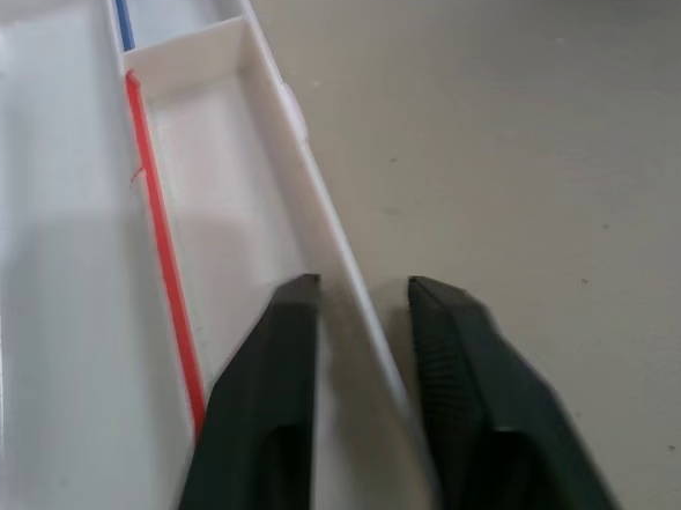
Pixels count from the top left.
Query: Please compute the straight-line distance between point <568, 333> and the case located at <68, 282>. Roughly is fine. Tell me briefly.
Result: About 123mm.
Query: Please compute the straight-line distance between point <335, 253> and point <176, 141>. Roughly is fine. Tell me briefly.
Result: About 59mm.
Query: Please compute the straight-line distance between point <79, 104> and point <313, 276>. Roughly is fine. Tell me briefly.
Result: About 98mm.
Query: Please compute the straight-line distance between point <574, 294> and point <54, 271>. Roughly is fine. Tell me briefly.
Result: About 130mm.
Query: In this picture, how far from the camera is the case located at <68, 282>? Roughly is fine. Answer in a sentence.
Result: That's 114mm.
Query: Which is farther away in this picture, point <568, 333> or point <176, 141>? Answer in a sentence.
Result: My answer is point <176, 141>.
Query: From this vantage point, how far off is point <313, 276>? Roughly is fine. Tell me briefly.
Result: Around 97mm.
